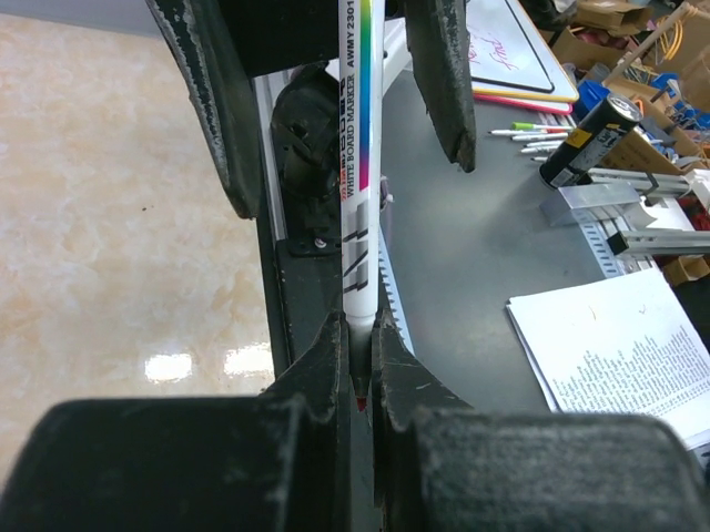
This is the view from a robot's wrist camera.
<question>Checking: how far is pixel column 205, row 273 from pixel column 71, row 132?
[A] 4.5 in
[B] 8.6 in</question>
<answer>B</answer>
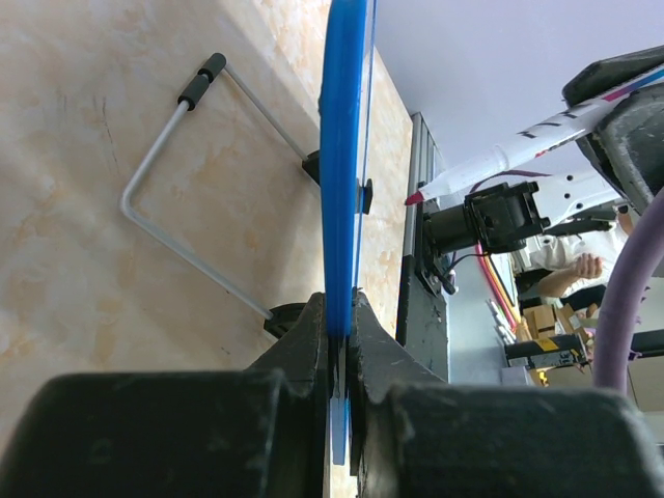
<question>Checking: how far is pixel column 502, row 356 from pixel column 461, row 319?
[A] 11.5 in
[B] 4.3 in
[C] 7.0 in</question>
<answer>A</answer>
